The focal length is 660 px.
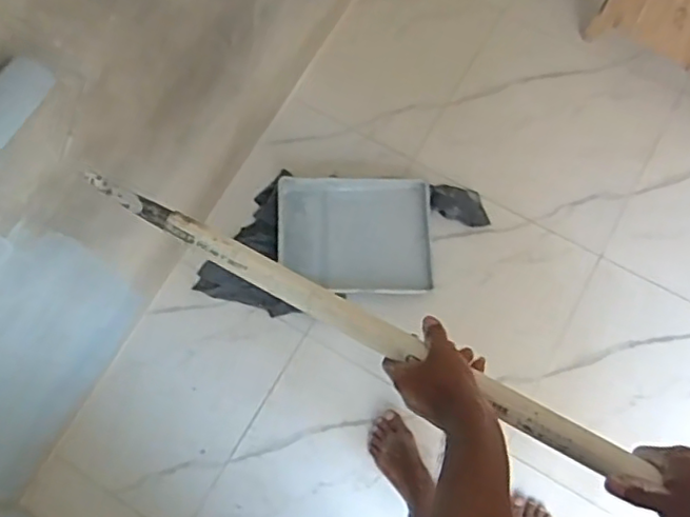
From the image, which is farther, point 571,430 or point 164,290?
point 164,290

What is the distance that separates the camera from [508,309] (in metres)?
1.512

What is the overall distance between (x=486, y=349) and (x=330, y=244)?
42.9 cm

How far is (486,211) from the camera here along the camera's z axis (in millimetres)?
1602

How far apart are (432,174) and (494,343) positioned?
44.7cm

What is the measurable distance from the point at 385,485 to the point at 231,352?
45.4 centimetres

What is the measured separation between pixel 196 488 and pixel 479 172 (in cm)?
98.9

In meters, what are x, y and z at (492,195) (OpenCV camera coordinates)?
(0.367, -0.158, 1.616)

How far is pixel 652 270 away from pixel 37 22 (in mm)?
1381

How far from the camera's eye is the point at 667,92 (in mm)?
1707

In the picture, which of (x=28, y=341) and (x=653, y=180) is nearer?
(x=28, y=341)

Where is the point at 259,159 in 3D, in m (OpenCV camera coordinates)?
(-0.212, -0.248, 1.631)

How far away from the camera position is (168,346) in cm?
152.2

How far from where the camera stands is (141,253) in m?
1.354

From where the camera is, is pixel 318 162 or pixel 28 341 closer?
pixel 28 341

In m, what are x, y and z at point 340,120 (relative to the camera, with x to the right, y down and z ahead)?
(-0.010, -0.351, 1.650)

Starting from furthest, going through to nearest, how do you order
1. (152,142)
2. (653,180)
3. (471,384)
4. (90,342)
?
(653,180), (90,342), (152,142), (471,384)

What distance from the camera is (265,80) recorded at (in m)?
1.561

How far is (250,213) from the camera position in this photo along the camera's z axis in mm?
1596

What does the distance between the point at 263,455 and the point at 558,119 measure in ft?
3.622

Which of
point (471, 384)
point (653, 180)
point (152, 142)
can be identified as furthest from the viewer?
point (653, 180)

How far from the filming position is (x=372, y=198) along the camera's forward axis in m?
1.572

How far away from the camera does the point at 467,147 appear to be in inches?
64.87
